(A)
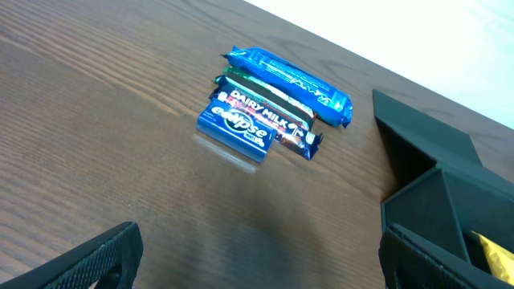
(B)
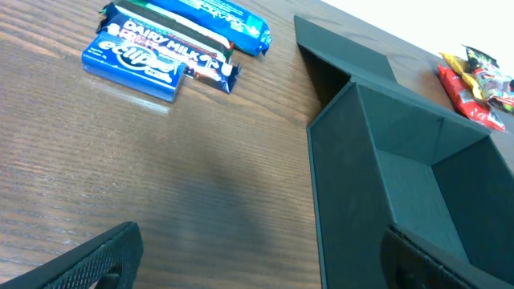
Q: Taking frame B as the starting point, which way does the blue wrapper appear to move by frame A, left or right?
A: Right.
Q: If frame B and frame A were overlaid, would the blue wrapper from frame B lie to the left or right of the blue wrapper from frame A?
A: Left.
